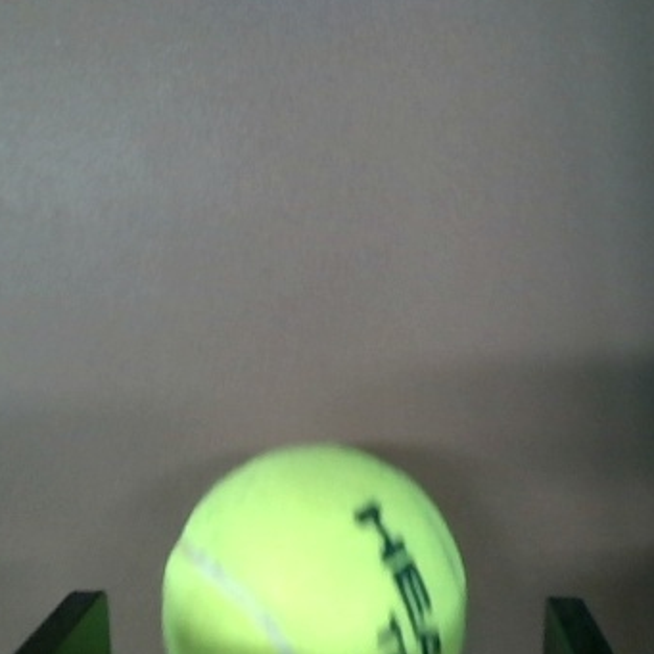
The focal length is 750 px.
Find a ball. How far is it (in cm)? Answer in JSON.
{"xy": [315, 601], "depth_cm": 13.3}
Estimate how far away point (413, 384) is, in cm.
19.5
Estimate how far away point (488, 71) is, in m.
0.188
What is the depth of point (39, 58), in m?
0.188
